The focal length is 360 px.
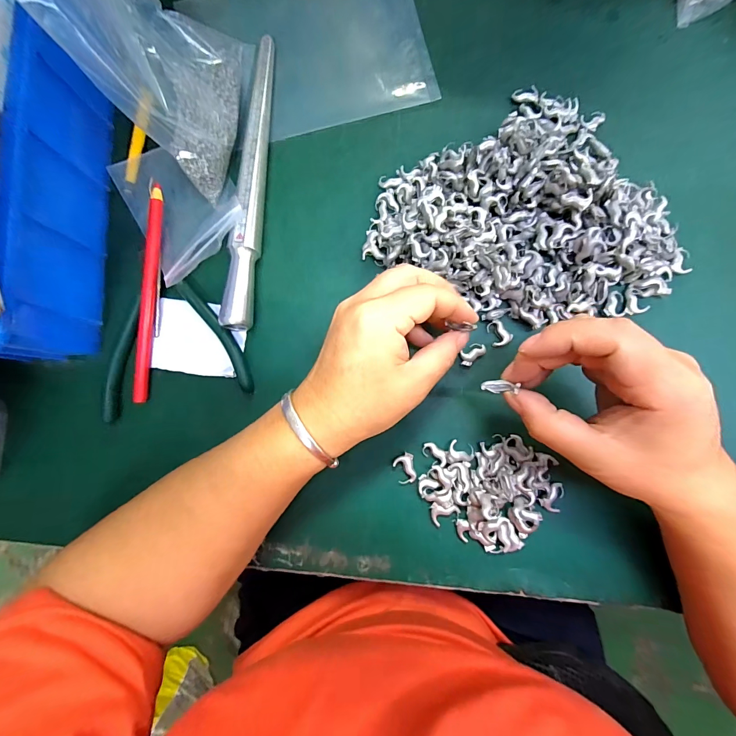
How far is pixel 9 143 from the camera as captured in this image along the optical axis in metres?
0.210

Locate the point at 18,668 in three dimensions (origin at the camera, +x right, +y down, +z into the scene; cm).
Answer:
(-14.7, 12.6, 15.1)

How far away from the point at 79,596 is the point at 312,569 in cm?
13.4

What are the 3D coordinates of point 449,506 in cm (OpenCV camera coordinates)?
(5.7, 9.7, 25.1)

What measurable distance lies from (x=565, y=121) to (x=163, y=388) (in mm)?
376

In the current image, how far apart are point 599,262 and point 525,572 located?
0.222 m

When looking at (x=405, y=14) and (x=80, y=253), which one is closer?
(x=80, y=253)

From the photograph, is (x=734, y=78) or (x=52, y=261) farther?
(x=734, y=78)

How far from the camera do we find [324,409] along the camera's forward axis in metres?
0.194

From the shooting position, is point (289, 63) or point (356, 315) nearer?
point (356, 315)

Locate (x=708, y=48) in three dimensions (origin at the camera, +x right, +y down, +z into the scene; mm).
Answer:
(271, -254, 284)

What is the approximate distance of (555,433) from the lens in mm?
186

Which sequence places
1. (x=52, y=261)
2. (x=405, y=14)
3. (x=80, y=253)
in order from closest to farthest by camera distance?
(x=52, y=261)
(x=80, y=253)
(x=405, y=14)

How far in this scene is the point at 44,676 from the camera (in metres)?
0.151

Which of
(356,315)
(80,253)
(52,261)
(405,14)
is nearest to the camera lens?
(356,315)

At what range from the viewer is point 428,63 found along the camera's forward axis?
29.4 centimetres

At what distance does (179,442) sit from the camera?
0.281 m

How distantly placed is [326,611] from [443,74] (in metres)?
0.475

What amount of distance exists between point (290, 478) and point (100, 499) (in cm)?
18.3

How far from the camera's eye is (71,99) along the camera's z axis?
25.6 cm

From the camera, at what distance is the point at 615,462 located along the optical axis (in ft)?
0.573

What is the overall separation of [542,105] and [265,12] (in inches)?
10.23

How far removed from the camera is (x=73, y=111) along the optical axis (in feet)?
0.845
